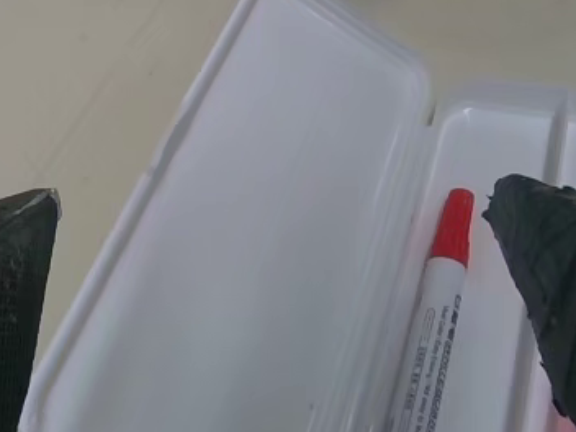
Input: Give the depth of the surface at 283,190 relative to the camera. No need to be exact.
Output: It's about 22 centimeters away.
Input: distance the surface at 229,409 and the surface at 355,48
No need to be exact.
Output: Estimated: 15 centimeters.
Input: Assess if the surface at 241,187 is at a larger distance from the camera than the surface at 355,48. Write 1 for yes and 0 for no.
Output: 0
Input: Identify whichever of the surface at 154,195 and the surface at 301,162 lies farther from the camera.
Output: The more distant is the surface at 301,162.
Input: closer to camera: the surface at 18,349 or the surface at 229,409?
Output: The surface at 18,349 is closest.
